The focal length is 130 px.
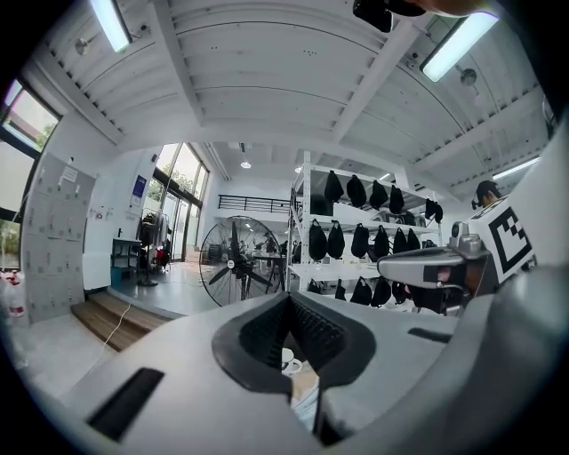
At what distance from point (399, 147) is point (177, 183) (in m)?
5.881

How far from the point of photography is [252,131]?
155.8 cm

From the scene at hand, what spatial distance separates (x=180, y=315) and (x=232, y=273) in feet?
3.618

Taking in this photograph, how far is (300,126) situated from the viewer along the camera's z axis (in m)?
1.661

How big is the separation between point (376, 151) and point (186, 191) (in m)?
5.629

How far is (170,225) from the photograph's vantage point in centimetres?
345.4

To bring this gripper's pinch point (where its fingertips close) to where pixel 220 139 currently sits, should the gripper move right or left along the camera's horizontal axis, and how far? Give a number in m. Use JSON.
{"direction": "left", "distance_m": 0.947}

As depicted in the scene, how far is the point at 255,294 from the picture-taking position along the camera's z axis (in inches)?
40.99

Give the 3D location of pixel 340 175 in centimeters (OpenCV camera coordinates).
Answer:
(45.5, -42.2, 104.8)

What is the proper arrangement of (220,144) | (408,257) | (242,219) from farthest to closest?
(220,144) → (242,219) → (408,257)

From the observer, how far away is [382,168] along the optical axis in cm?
201.5

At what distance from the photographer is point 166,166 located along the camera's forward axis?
2965 mm

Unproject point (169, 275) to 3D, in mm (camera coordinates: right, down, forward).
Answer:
(-2708, 1175, 2432)

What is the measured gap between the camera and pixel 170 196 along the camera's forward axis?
11.095 feet

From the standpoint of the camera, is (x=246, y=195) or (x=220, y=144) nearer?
(x=220, y=144)

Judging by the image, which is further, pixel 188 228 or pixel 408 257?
pixel 188 228

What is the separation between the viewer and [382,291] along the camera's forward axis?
876mm

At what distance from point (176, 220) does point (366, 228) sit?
514.2cm

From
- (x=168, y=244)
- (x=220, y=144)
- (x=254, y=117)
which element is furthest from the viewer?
(x=220, y=144)

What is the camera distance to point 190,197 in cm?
446.7

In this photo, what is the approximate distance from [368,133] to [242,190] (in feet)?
19.869

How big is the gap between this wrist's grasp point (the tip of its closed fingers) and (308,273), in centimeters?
84.5

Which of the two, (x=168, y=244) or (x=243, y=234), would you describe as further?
(x=168, y=244)

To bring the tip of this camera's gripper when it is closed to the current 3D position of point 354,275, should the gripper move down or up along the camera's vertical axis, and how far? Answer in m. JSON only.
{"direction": "down", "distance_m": 0.330}

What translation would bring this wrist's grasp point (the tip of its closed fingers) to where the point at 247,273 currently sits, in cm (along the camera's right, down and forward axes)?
(-30.8, 32.1, 88.6)

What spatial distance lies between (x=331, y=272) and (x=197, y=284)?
2.702 meters

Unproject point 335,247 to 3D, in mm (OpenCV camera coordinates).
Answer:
(352, 157, 915)
